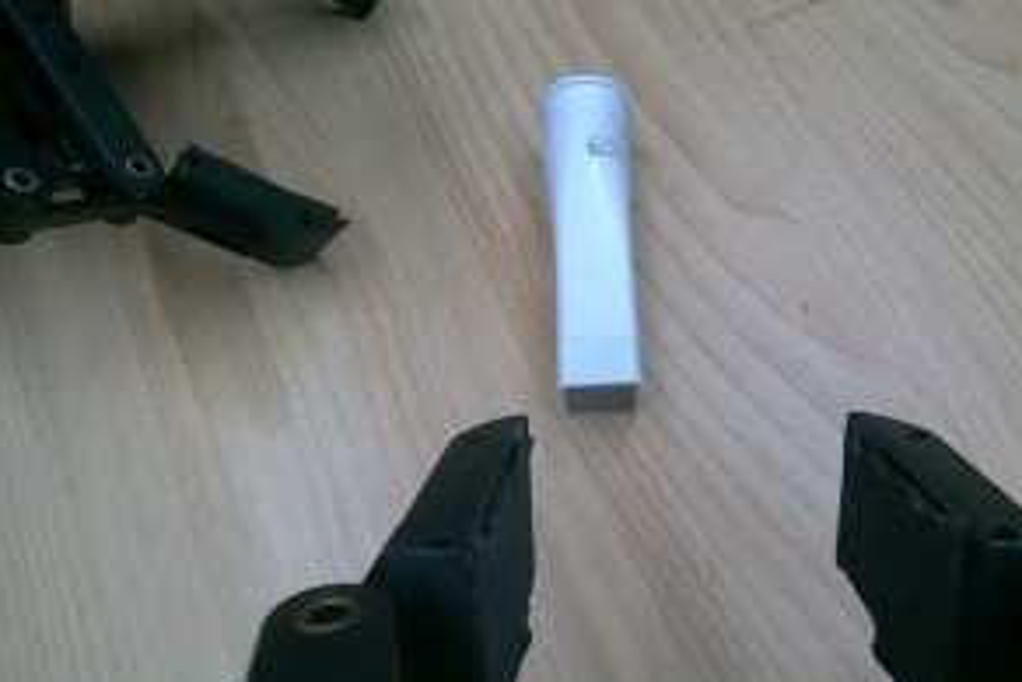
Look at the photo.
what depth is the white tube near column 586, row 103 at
7.8 in
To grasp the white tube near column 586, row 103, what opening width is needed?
0.7 in
